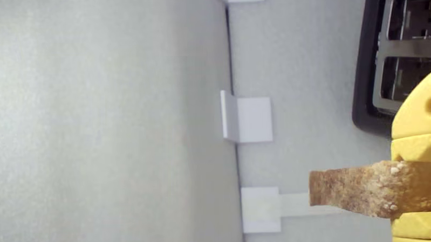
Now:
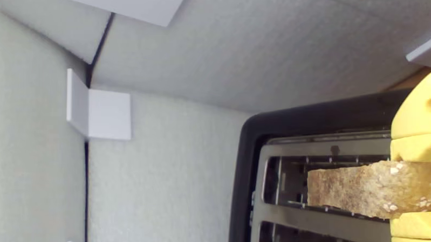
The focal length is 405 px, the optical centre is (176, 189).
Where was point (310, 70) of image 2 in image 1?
out of view
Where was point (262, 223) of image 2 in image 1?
[387, 59]
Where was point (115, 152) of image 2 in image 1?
[251, 16]
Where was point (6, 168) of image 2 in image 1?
[177, 34]
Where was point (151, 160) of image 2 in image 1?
[284, 17]
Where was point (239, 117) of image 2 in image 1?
out of view
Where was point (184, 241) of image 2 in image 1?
[314, 88]
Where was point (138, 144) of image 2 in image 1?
[271, 4]
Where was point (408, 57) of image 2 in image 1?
out of view
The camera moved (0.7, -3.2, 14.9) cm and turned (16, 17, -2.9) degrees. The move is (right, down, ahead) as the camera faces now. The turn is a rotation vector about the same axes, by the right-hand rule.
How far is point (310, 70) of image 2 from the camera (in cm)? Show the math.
In image 1: out of view, so can't triangulate
Depth ≈ 55.2 cm
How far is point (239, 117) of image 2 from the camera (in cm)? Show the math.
In image 1: out of view, so can't triangulate
Depth ≈ 63.5 cm
